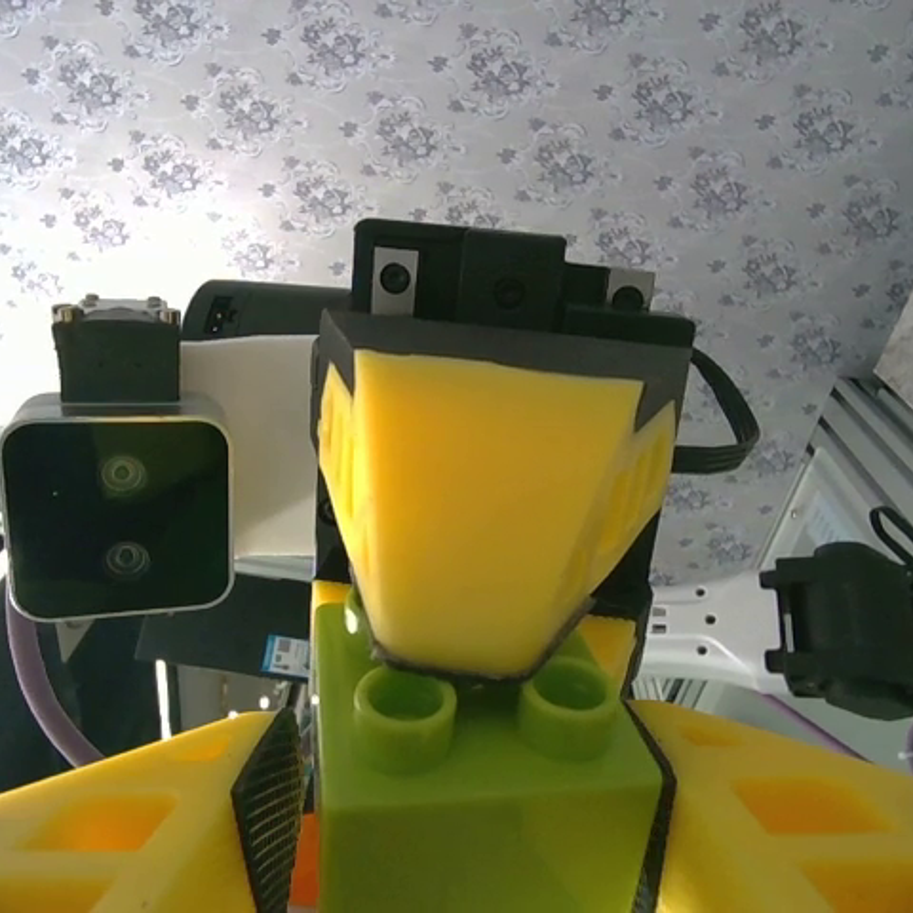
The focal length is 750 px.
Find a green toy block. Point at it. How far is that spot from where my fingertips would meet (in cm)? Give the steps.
Where the fingertips would meet: pixel (452, 738), depth ~ 9.3 cm
Green toy block: pixel (472, 797), depth ~ 6.5 cm
Ahead = object depth - fingertip depth = 6.5 - 9.3 = -2.8 cm
Right of the fingertips ~ 0.1 cm
Down from the fingertips ~ -0.5 cm
Total distance = sqrt(ahead**2 + right**2 + down**2) = sqrt((-2.8)**2 + 0.1**2 + (-0.5)**2) = 2.8 cm
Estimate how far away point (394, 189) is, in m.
0.622
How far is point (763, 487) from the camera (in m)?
0.746
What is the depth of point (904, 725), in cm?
51.8
